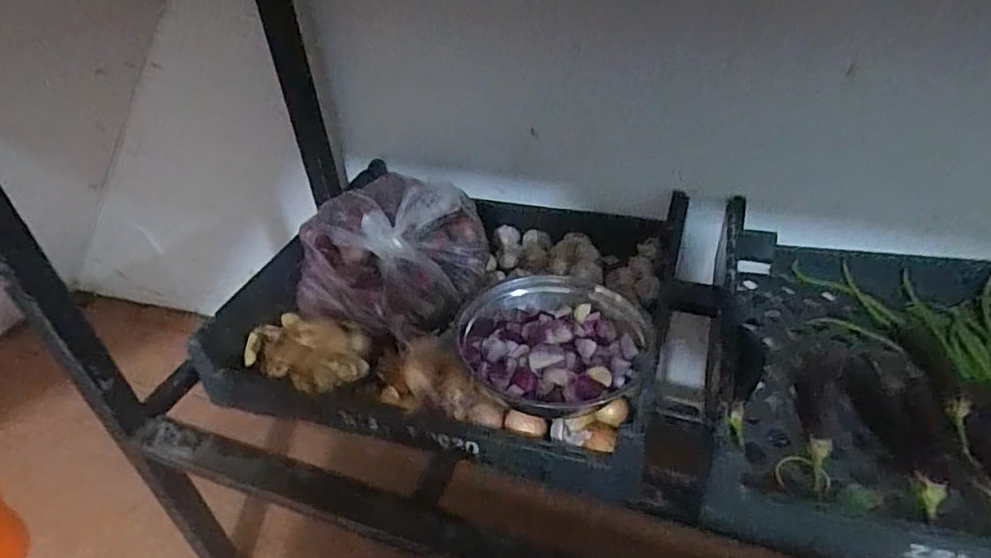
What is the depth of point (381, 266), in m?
0.804
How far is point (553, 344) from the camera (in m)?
0.706
